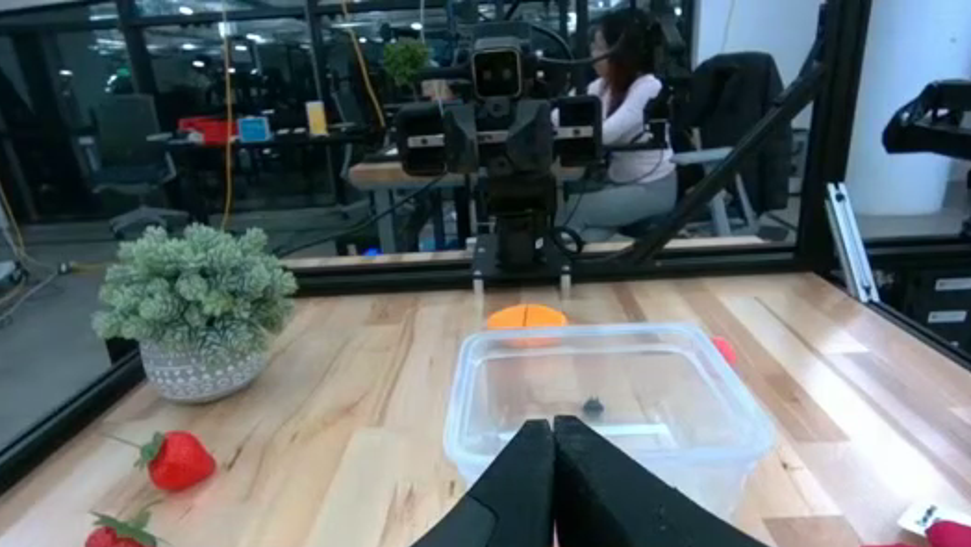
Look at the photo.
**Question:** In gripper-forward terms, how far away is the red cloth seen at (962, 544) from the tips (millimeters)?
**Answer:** 135 millimeters.

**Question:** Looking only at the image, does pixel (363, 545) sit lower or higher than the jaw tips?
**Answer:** Lower.

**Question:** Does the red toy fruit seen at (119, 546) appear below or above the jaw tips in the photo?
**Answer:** Below.

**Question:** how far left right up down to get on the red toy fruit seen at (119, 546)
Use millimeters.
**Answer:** 207 millimeters left, 153 millimeters down.

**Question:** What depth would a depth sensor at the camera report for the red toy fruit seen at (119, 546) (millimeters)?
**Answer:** 313 millimeters.

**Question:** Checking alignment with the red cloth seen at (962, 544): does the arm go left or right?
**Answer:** Right.

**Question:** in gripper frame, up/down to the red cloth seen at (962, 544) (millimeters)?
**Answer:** 131 millimeters down.

